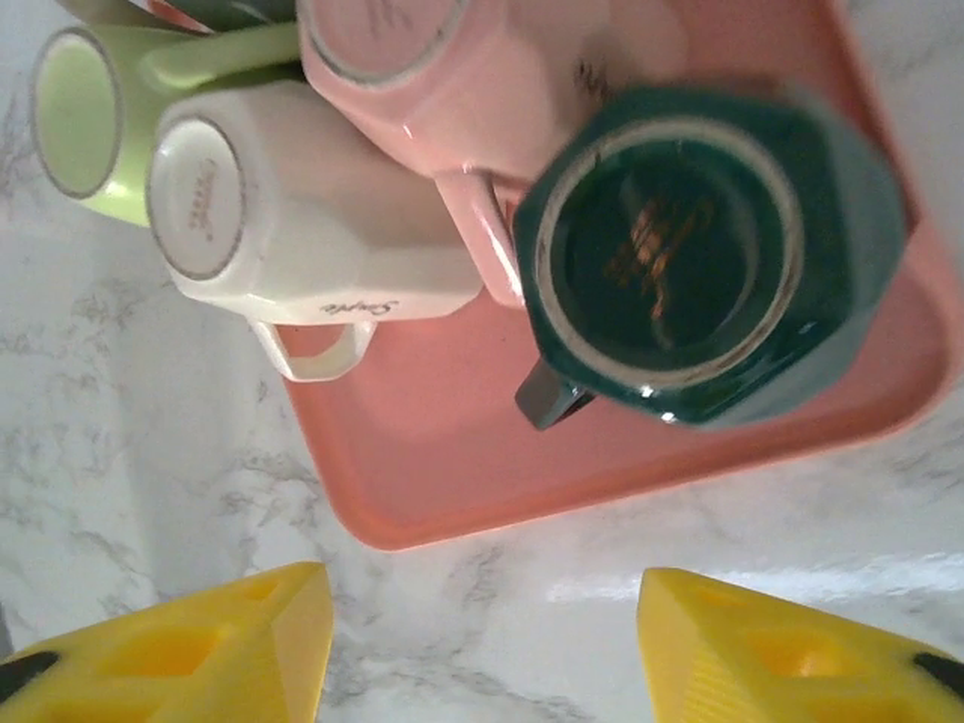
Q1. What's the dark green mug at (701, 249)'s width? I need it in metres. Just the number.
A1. 0.071

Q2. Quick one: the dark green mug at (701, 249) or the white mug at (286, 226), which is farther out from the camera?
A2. white mug

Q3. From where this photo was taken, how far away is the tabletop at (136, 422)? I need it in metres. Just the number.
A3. 0.408

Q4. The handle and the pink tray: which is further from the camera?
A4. pink tray

